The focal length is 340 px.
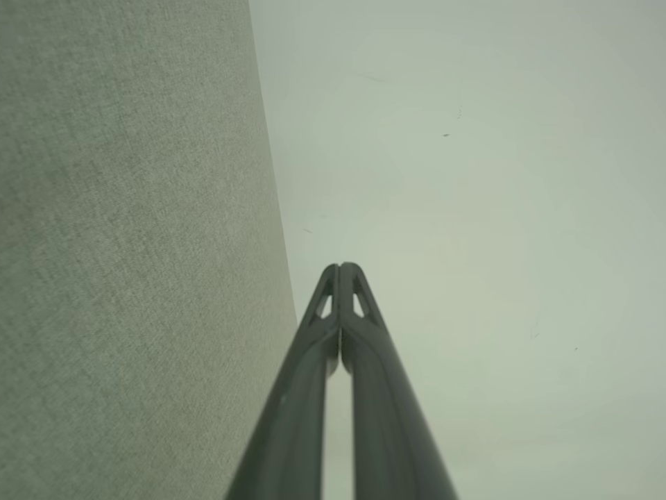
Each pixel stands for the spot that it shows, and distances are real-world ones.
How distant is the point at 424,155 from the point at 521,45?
0.608 feet

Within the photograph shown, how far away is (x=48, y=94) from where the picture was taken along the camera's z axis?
0.141 meters

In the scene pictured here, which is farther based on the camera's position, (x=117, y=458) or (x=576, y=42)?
(x=576, y=42)

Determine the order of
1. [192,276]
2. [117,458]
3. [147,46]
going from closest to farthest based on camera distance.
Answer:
[117,458], [147,46], [192,276]

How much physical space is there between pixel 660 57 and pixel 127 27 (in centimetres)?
61.9

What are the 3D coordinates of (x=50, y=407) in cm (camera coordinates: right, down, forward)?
(-12.2, 6.8, 13.9)

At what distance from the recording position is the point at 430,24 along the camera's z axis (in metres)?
0.458

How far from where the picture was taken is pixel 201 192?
10.50 inches

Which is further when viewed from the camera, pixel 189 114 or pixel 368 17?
pixel 368 17

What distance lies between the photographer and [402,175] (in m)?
0.517

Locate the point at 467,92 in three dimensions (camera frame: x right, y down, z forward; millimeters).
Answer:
(187, -218, 473)

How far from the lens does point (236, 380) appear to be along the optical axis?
32.2 cm

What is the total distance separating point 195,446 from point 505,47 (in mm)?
577

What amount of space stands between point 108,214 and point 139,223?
0.022 meters

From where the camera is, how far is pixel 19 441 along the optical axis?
0.414 feet

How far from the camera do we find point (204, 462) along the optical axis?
0.261 metres

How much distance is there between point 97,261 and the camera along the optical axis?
0.541 feet

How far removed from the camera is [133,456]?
0.605ft

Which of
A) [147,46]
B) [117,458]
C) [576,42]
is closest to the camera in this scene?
[117,458]

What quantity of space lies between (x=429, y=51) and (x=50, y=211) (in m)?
0.481

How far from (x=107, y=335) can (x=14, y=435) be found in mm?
54

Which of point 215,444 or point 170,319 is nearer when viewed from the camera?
point 170,319

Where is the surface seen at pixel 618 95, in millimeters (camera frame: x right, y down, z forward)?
(395, -215, 456)
